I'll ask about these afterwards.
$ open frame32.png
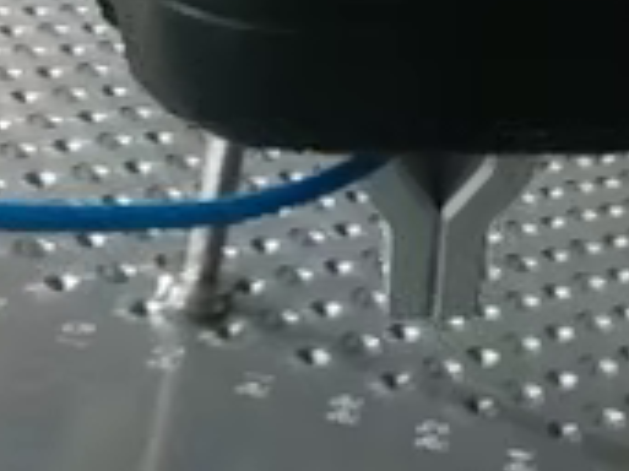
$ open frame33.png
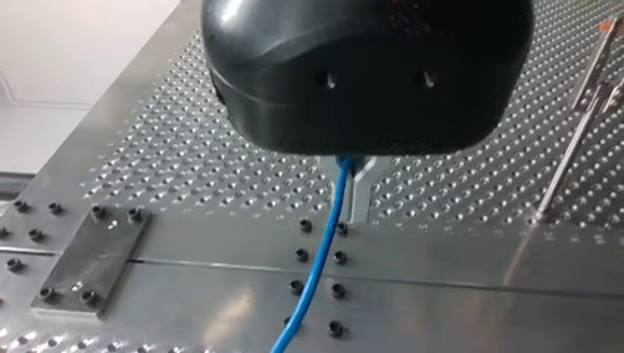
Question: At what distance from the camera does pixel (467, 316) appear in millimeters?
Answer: 309

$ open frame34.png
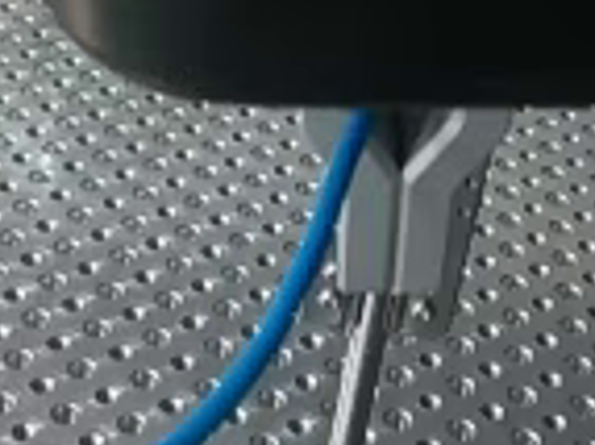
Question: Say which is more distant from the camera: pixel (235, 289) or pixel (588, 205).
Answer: pixel (588, 205)

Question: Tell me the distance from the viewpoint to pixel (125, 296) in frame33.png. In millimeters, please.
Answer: 319

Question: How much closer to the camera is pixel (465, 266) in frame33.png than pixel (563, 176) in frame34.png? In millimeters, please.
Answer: 181

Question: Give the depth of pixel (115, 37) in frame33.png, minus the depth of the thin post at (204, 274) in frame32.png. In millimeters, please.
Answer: 1258

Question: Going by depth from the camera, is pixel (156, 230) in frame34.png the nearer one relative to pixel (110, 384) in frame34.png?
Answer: Nope

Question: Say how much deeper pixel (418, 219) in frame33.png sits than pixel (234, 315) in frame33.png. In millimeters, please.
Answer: 68

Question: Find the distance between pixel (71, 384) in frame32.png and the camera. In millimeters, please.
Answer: 228

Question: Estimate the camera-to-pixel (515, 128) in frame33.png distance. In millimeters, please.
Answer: 473

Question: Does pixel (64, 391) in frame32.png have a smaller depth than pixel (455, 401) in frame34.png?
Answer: Yep

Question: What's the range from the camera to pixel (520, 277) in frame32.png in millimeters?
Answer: 305

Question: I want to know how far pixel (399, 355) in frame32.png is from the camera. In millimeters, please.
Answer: 263

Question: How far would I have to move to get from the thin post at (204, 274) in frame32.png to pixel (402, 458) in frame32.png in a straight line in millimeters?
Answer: 62

